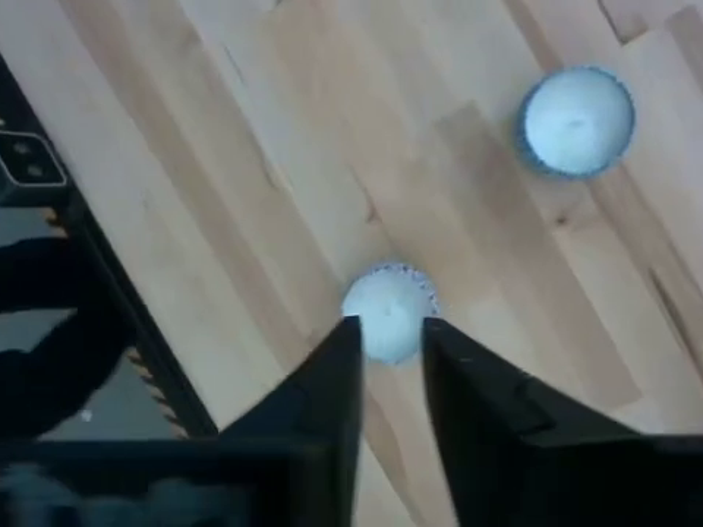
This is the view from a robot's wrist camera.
how far the small blue-rimmed bowl located at 574,122 from gripper fingers
Give it in m. Tell me briefly.
Answer:
roughly 0.212 m
